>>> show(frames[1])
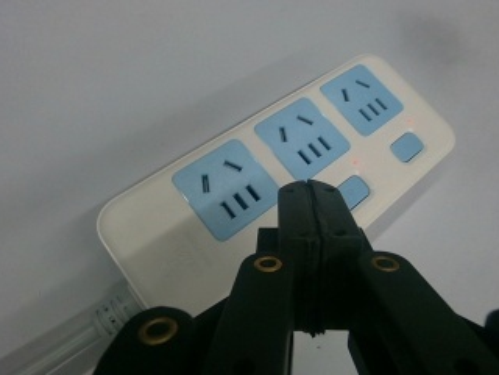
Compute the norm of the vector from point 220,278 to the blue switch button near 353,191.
6.8 cm
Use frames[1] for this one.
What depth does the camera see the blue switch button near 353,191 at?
14.7 cm
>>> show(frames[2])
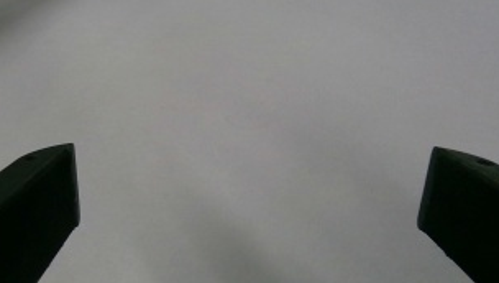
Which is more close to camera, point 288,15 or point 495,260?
point 495,260
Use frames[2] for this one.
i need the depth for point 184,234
17.2 cm
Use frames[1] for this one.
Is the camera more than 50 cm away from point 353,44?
no
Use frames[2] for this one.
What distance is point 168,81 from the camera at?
24.1 cm
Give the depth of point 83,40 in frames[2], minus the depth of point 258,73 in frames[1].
9.4 cm
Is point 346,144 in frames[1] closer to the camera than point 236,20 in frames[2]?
yes
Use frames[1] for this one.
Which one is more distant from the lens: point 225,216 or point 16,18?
point 16,18
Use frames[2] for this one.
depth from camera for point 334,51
22.4 cm
